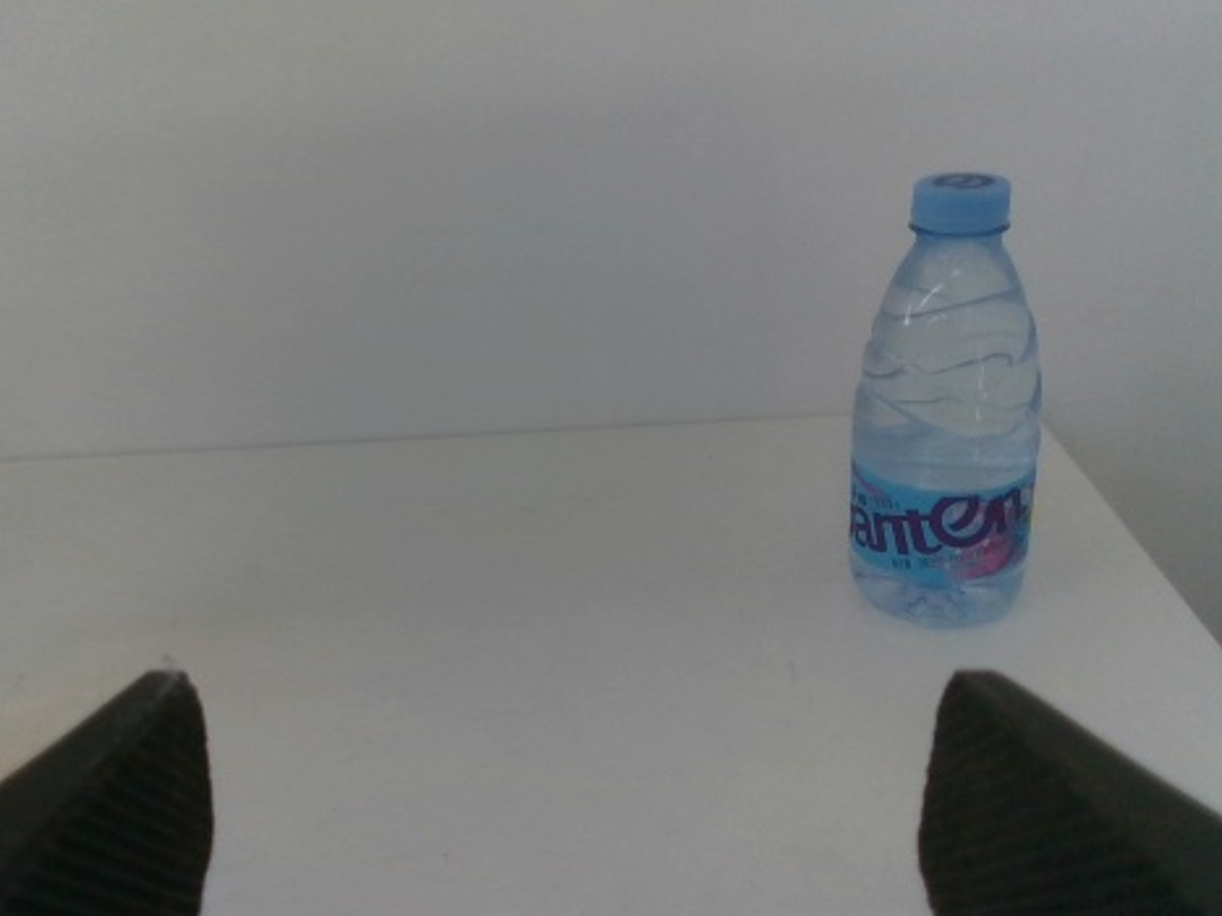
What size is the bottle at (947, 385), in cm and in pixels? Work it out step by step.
Physical size ≈ 16.6 cm
Endpoints: (938, 626), (956, 174)
Apparent size = √((956 − 938)² + (626 − 174)²) = 452 px
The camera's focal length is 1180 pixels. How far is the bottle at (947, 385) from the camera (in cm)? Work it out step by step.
Distance from the camera = focal length × physical size ÷ apparent size = 1180 × 16.6 ÷ 452 = 43.3 cm
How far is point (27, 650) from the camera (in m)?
0.489
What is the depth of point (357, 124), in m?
0.573
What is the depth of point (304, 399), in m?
0.641
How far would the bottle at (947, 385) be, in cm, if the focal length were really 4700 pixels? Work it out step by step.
Distance from the camera = focal length × physical size ÷ apparent size = 4700 × 16.6 ÷ 452 = 172.6 cm
